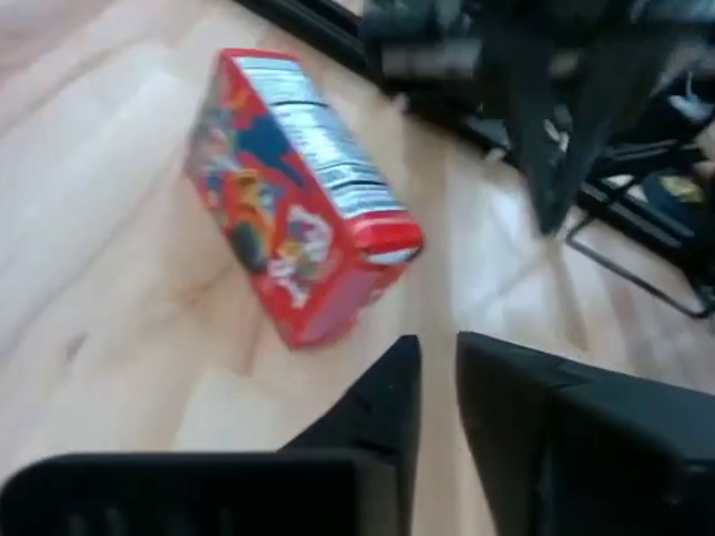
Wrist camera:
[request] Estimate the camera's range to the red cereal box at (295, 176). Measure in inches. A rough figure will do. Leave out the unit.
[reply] 8
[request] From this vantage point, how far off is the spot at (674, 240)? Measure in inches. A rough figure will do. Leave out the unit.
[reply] 21
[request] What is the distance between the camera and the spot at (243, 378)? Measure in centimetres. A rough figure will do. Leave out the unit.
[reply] 21
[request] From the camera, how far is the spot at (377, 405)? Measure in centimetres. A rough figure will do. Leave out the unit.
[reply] 7
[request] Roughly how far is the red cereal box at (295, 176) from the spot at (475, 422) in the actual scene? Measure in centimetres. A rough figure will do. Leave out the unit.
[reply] 15
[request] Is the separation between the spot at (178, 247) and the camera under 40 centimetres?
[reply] yep
